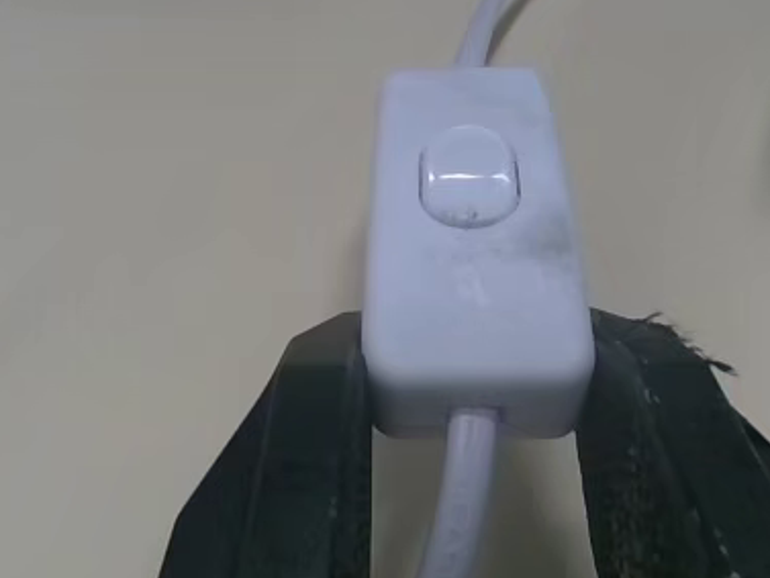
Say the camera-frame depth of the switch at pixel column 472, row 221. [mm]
91 millimetres
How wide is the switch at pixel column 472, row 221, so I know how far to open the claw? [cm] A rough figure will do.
1 centimetre
